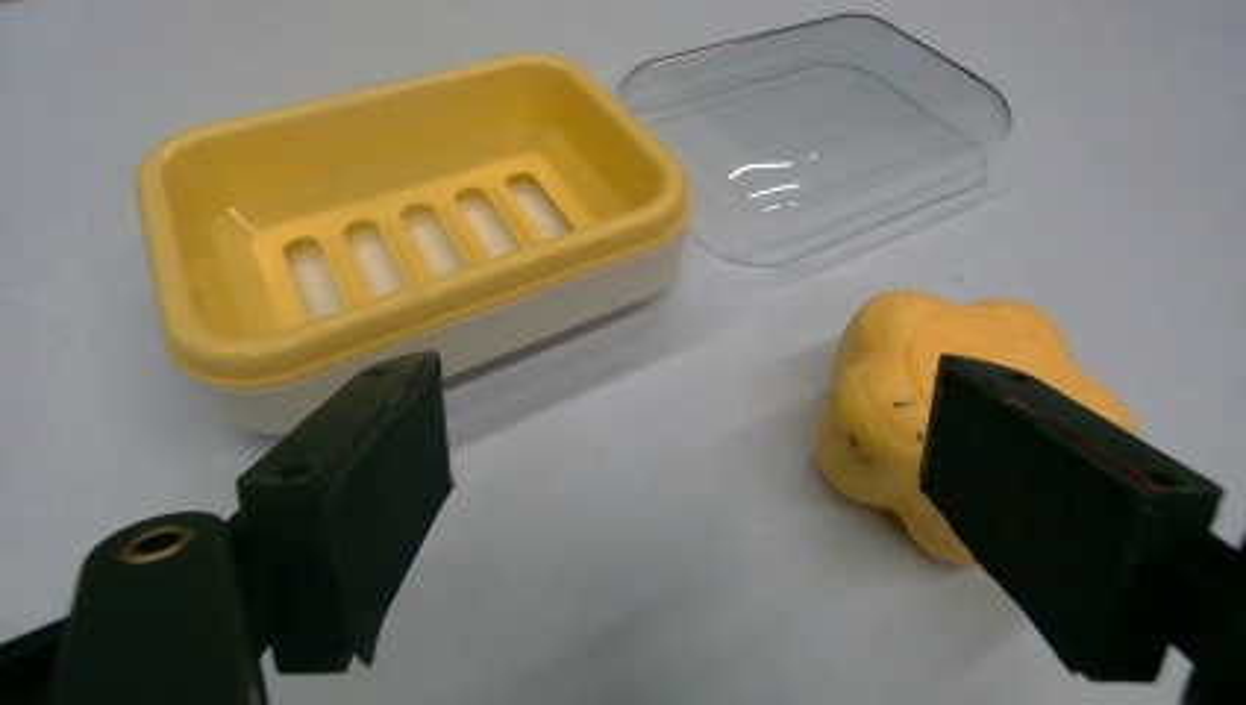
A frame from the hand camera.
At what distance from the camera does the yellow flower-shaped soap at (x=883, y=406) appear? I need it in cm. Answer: 13.2 cm or so.
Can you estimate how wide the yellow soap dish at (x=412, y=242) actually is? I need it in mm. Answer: That'd be about 126 mm.
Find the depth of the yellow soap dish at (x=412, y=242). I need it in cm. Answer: 18.9 cm.
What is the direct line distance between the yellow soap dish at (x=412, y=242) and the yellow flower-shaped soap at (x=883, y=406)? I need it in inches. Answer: The distance is about 5.4 in.
